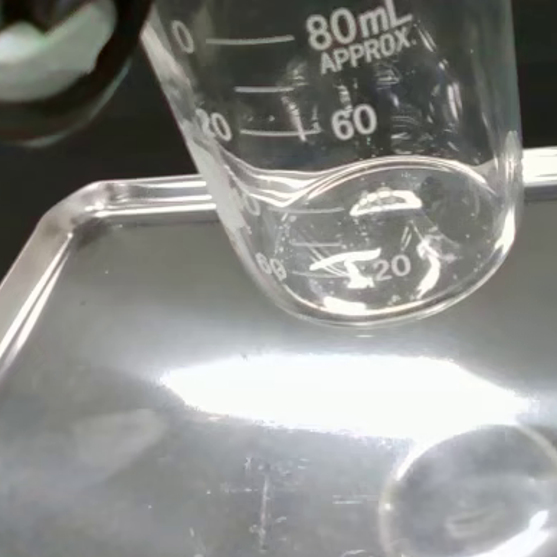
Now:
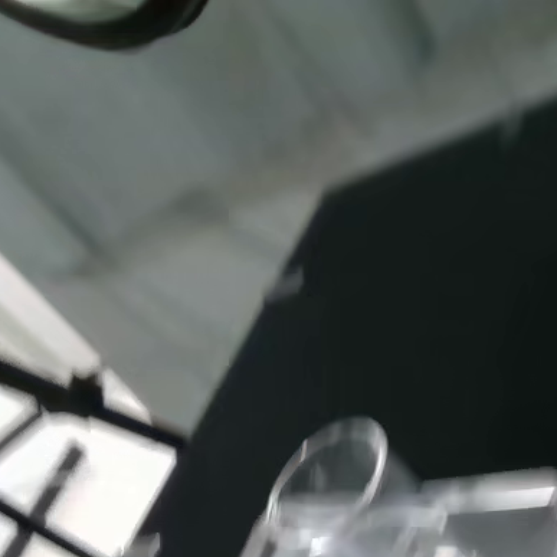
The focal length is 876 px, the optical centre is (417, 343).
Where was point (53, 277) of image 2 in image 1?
out of view
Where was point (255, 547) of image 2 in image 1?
[46, 239]
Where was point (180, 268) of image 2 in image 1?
out of view
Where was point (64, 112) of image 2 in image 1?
out of view
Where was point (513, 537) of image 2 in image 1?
out of view
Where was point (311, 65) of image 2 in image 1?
out of view
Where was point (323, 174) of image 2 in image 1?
out of view
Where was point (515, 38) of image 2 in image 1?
out of view
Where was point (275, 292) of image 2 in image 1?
out of view
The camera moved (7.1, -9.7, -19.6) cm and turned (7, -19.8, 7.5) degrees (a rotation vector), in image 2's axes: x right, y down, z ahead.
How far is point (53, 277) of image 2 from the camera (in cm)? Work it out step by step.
Same point in image 1: out of view, so can't triangulate
Estimated depth ~ 145.7 cm
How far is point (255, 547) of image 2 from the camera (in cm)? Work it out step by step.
Same point in image 1: (46, 239)
Lens distortion: small
Without the rotation = (46, 239) rotated by (-7, 19.8, -7.5) degrees = (366, 377)
Parallax in y = 377 - 547 = -170 px
Pixels from centre = 377 - 343 = 34 px
Depth = (focal length * move down - pixels from centre * move ahead) / parallax = (876 * (-9.7) - 34 * (-19.6)) / (-170) = (-8497.2 - (-666.4)) / (-170) = -7830.8 / (-170) = 46.1 cm
